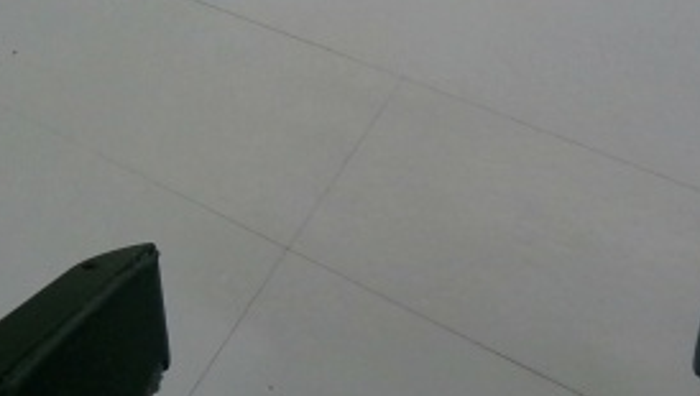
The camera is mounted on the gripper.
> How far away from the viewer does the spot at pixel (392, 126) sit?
9.2in
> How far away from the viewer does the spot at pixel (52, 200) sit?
9.1in
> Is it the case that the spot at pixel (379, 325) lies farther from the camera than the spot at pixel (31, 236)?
No
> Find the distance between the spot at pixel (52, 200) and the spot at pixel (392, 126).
5.6in
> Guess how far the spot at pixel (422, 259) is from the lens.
8.0in
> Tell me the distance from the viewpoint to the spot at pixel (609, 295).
7.4in
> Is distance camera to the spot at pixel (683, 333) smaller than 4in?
No
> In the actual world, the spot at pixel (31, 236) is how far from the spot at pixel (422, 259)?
6.0in
